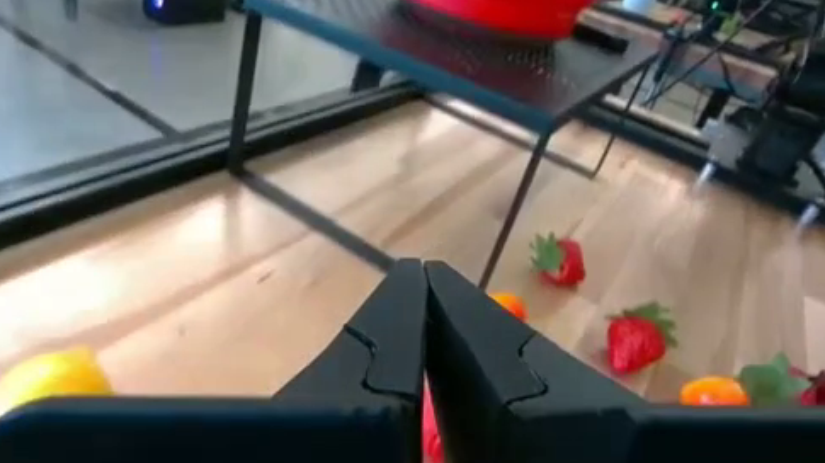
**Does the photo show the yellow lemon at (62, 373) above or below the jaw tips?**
below

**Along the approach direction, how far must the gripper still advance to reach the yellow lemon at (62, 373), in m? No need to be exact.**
0.08 meters

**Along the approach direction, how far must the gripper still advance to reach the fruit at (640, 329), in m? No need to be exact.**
0.19 meters

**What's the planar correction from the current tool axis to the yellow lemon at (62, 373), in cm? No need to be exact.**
left by 13 centimeters, down by 8 centimeters

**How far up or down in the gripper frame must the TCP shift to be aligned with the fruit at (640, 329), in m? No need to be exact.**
down by 0.13 meters

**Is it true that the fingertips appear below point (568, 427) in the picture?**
no

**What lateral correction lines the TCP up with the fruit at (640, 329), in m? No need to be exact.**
right by 0.15 meters

